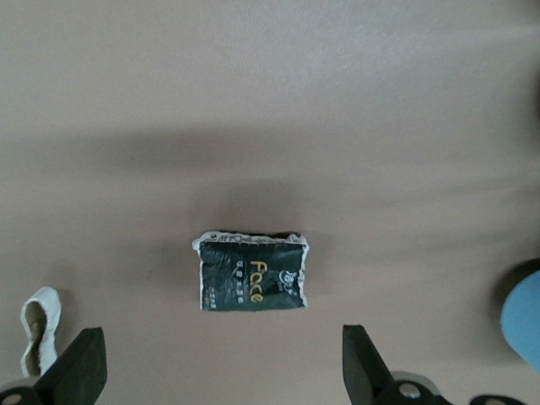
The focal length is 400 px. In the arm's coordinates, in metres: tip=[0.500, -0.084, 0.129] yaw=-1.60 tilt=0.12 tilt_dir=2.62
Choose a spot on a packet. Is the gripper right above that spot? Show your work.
Packet: at (253, 271)
Where the gripper would land: (242, 238)
Offset right in the picture ≈ 0.009 m
Offset up in the picture ≈ -0.020 m
Picture right, in the arm's axes = (cos(yaw), sin(yaw)) = (cos(-1.60), sin(-1.60)) = (-0.029, -1.000)
Picture up, in the arm's axes = (-sin(yaw), cos(yaw)) = (1.000, -0.029)
Move = offset right × picture right + offset up × picture up = 0.009 × (-0.029, -1.000) + (-0.020) × (1.000, -0.029) = (-0.020, -0.008) m
New position = tip + move = (0.500, -0.084) + (-0.020, -0.008) = (0.480, -0.092) m
Length of the move = √((-0.020)² + (-0.008)²) = 0.022 m
Lined up (within 0.02 m)? 0.022 ≥ 0.02, so no
